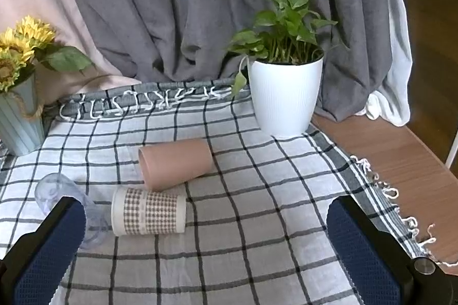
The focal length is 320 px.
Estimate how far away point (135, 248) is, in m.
0.402
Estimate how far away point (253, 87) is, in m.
0.580
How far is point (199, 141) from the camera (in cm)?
51.8
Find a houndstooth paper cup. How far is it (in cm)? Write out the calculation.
Pixel: (139, 212)
Opposite edges: (111, 211), (186, 211)
Size in pixels = 186 - 111 = 75 px
Physical size ≈ 9.9 cm
Distance = focal length · physical size / size in pixels = 320 · 9.9 / 75 = 42.2 cm
